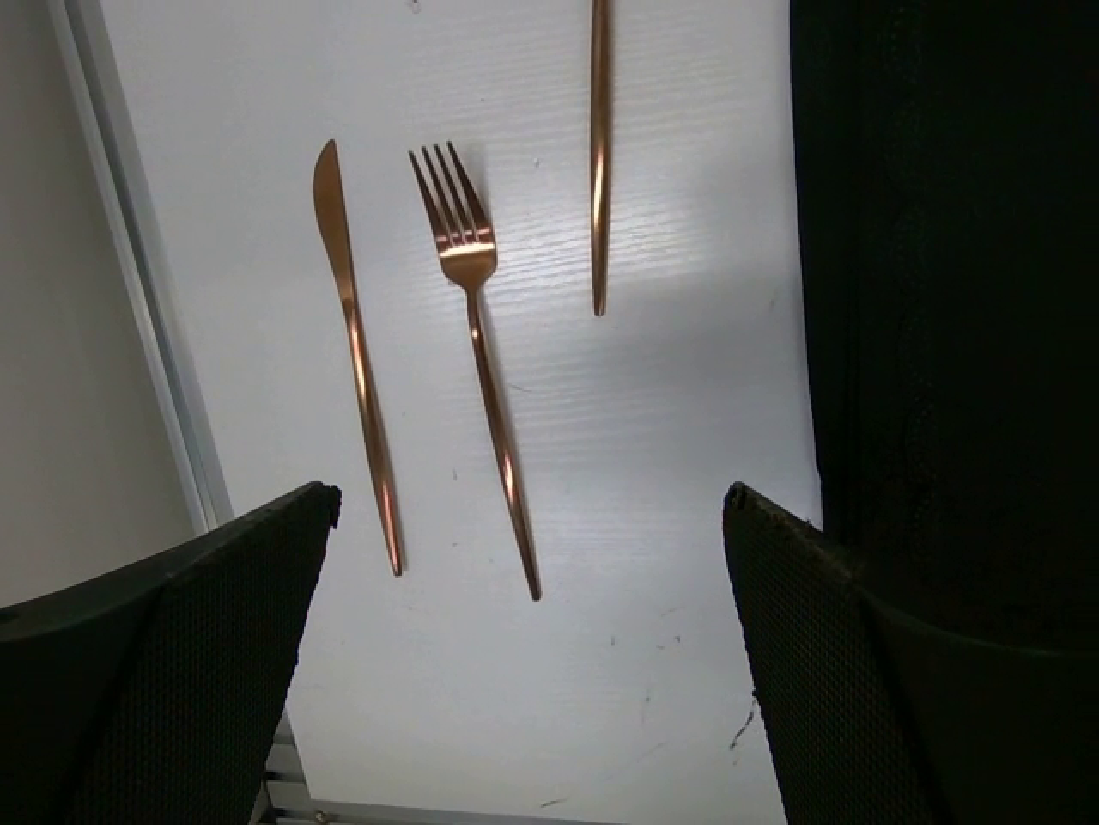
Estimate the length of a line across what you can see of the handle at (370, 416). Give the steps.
Actual span: about 14.1 cm
Edge pixels: (348, 301), (401, 574)
Span in pixels = sqrt((401 - 348)^2 + (574 - 301)^2) = 278 px
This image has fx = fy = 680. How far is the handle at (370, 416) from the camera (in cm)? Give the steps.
Distance = focal length * actual span / span in pixels = 680 * 14.1 / 278 = 34.5 cm
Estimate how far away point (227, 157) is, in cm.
31.7
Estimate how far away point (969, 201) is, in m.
0.245
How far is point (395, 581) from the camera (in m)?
0.357
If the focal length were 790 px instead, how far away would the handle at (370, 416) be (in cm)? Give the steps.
Distance = focal length * actual span / span in pixels = 790 * 14.1 / 278 = 40.1 cm
